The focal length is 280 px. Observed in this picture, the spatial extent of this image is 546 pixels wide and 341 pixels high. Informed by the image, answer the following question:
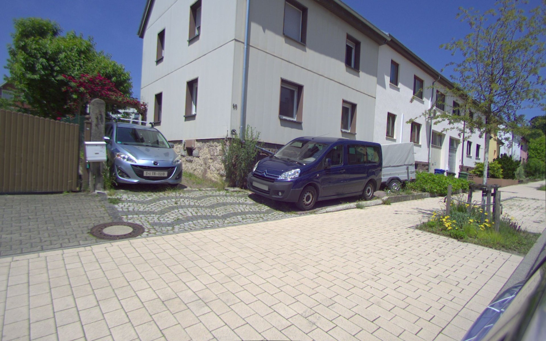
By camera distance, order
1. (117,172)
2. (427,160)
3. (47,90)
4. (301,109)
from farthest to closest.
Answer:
(427,160)
(47,90)
(301,109)
(117,172)

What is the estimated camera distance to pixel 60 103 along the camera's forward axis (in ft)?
41.9

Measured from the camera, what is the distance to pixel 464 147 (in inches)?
974

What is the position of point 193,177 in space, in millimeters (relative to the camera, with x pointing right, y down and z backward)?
(-2591, 342, -9670)

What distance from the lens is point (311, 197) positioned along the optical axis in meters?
7.33

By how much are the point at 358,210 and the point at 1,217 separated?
7535mm

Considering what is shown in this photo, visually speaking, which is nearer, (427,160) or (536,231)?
(536,231)

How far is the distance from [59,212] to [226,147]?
4.60m

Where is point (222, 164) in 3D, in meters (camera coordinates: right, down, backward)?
(-1.46, -0.07, -8.75)

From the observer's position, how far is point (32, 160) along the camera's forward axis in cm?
554

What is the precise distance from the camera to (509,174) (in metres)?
26.2

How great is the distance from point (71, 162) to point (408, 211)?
853 centimetres

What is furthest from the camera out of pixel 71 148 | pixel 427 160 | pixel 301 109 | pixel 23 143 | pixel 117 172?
pixel 427 160

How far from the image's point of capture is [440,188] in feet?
40.6

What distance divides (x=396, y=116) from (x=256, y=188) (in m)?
11.9

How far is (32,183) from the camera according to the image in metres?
5.56

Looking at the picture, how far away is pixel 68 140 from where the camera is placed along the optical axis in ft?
19.4

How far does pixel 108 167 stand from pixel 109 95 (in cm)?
836

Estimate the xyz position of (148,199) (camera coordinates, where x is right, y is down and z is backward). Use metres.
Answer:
(-2.69, 0.69, -6.25)

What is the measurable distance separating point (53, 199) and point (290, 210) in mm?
4987

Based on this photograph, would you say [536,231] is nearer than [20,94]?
Yes

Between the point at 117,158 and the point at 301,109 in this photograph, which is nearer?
the point at 117,158

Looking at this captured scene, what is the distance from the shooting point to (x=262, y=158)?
820 centimetres
